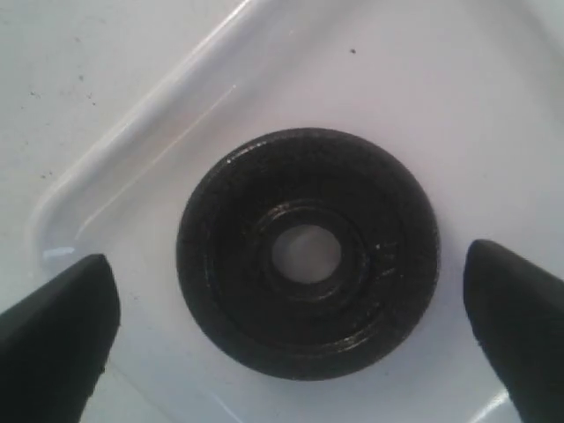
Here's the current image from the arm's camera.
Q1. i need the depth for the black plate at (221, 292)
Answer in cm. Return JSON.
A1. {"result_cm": 15}

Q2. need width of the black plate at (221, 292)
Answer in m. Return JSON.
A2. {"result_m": 0.09}

